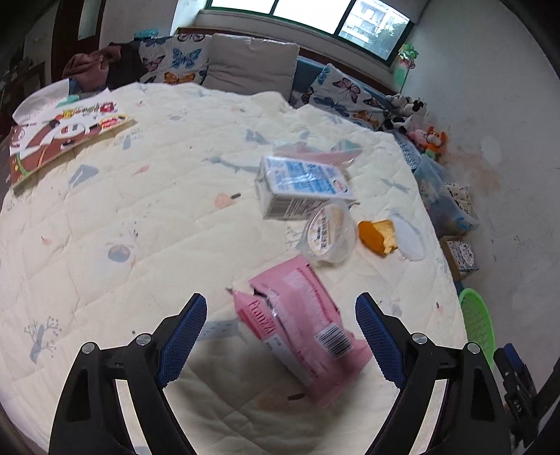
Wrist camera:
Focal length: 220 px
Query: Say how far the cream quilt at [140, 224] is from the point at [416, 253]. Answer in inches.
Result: Estimated: 14.9 inches.
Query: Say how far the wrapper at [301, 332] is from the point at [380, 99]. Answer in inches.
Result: Estimated: 69.9 inches.
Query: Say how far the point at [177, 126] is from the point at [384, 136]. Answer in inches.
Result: Estimated: 21.1 inches.
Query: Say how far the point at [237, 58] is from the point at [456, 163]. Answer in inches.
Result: Estimated: 60.3 inches.
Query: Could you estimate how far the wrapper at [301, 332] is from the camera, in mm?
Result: Roughly 157 millimeters.
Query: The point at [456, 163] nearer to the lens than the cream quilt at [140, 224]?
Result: no
